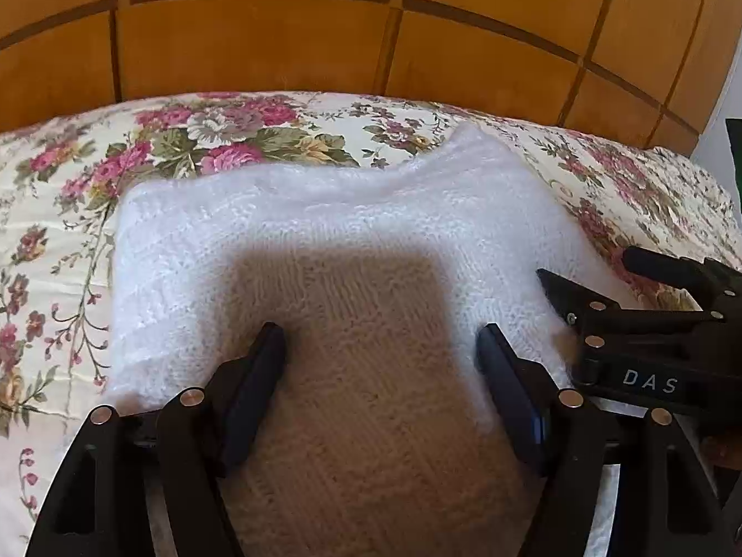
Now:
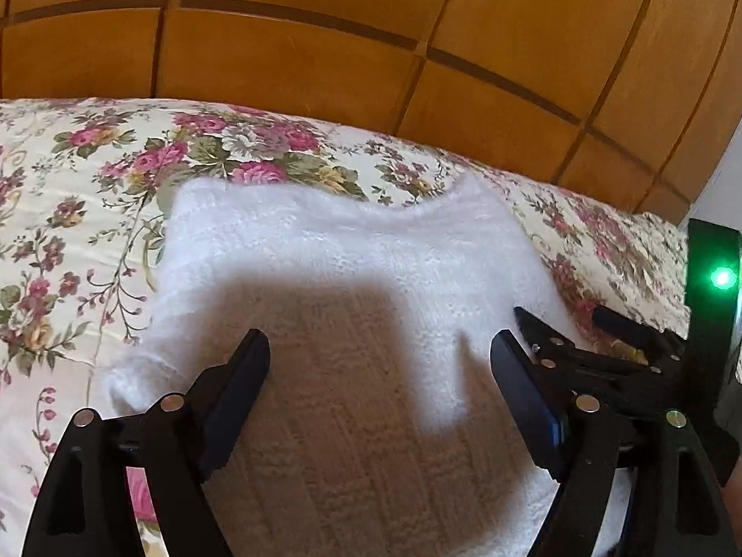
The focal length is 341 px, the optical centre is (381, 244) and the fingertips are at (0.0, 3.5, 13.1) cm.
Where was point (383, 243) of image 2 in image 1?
[366, 219]
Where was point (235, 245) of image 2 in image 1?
[184, 259]
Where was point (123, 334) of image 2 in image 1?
[92, 374]
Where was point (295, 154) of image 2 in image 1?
[270, 130]
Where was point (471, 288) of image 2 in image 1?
[482, 255]
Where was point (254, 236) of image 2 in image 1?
[205, 243]
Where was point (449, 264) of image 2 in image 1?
[453, 233]
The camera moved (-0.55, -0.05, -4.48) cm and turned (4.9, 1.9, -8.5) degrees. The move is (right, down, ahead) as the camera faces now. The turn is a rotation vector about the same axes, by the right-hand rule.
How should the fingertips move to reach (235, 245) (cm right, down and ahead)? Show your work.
Same point in image 1: (184, 259)
Lens distortion: too large to triangulate
Estimated depth ≈ 15.7 cm
Right of the camera ≈ -7.2 cm
Down from the camera ≈ 0.0 cm
Offset = (right, down, depth) − fingertips = (-7.2, 0.0, 15.7) − (0.0, 3.5, 13.1) = (-7.2, -3.5, 2.6) cm
Would the fingertips close on that exact spot? no
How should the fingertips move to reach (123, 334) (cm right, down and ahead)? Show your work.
Same point in image 1: (92, 374)
Lens distortion: too large to triangulate
Estimated depth ≈ 14.4 cm
Right of the camera ≈ -14.3 cm
Down from the camera ≈ 4.9 cm
Offset = (right, down, depth) − fingertips = (-14.3, 4.9, 14.4) − (0.0, 3.5, 13.1) = (-14.3, 1.4, 1.3) cm
Would the fingertips close on that exact spot? no
